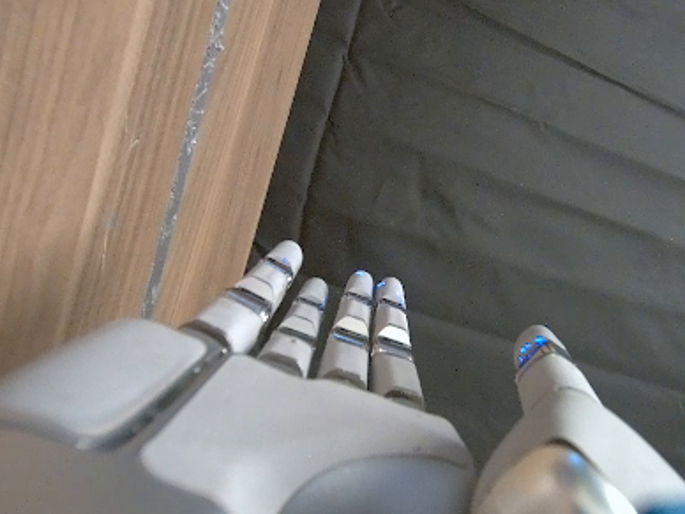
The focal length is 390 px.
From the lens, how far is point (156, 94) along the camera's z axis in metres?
0.24

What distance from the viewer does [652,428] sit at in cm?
55.6

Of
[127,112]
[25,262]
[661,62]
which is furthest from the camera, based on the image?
[661,62]

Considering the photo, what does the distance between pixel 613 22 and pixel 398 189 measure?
0.37 metres

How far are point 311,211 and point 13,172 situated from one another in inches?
15.73

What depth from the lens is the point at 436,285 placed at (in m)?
0.56

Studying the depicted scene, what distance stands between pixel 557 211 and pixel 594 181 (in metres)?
0.07

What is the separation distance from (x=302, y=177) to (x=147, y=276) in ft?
0.97

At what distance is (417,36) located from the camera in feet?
1.77

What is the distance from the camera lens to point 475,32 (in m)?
0.53

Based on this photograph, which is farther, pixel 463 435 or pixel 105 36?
pixel 463 435

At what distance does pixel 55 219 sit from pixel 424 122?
0.45 metres

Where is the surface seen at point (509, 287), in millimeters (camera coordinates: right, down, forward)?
(249, 41, 552)

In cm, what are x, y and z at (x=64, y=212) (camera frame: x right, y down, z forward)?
(-12.2, -1.7, 20.2)

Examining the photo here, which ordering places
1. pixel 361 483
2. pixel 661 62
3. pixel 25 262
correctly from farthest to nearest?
pixel 661 62, pixel 25 262, pixel 361 483

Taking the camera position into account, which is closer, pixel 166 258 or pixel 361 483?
pixel 361 483

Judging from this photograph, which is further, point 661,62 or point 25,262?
point 661,62

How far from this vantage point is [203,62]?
0.29 meters

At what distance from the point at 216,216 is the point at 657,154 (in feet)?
1.99

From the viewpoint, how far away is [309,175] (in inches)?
21.93

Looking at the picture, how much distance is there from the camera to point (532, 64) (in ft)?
1.75

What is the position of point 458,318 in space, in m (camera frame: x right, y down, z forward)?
(0.173, 0.085, 0.559)

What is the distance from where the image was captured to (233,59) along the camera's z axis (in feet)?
1.09
